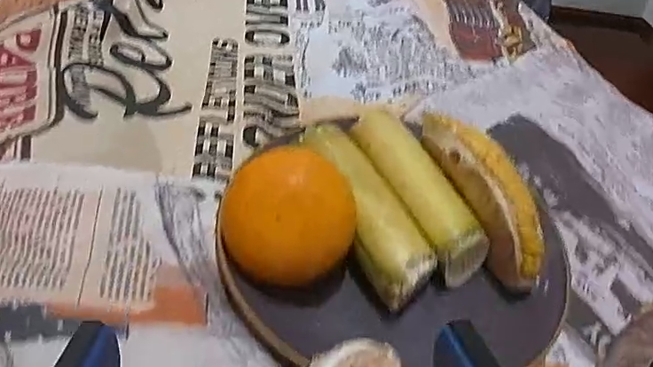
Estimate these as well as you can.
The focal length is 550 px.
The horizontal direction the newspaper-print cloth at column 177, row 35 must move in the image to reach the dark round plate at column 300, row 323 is right.
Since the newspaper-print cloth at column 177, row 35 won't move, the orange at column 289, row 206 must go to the left in the image to meet it.
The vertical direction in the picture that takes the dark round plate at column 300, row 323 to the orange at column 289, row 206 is up.
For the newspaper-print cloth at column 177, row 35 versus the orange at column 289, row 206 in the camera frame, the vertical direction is up.
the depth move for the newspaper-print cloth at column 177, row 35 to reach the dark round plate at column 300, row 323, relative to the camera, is closer
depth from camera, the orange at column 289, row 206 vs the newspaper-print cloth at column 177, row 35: closer
